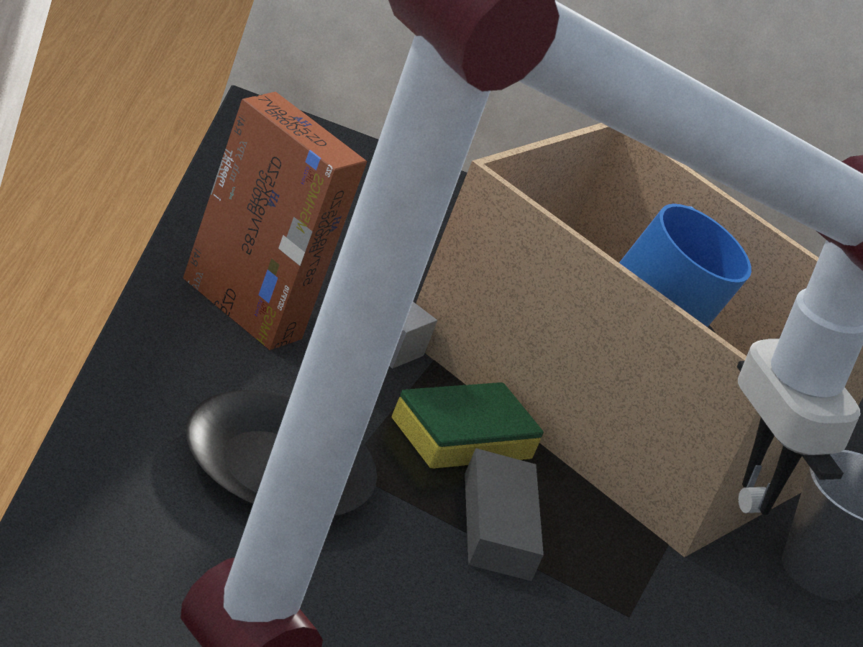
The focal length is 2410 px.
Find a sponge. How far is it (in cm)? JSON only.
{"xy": [466, 423], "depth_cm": 182.5}
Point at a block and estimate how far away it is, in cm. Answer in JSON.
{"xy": [503, 515], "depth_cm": 174.8}
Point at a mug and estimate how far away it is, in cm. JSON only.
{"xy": [690, 261], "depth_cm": 181.2}
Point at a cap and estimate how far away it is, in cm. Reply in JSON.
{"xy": [751, 499], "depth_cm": 169.1}
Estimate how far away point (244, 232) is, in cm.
185.9
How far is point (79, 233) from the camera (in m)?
3.354
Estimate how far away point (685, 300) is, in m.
1.829
